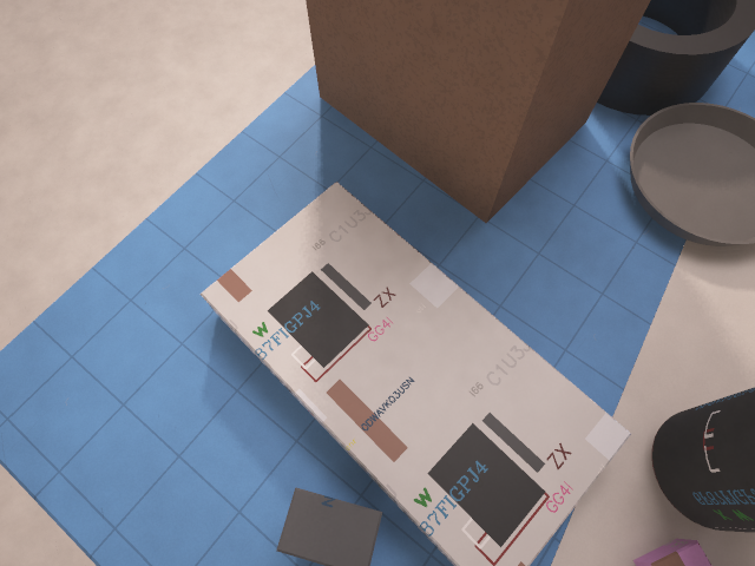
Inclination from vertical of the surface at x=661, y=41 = 90 degrees
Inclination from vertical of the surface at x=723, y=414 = 0 degrees
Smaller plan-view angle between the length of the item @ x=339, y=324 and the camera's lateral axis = 45 degrees
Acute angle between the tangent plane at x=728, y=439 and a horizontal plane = 90 degrees
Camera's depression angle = 66 degrees
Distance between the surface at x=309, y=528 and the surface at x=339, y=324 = 9 cm
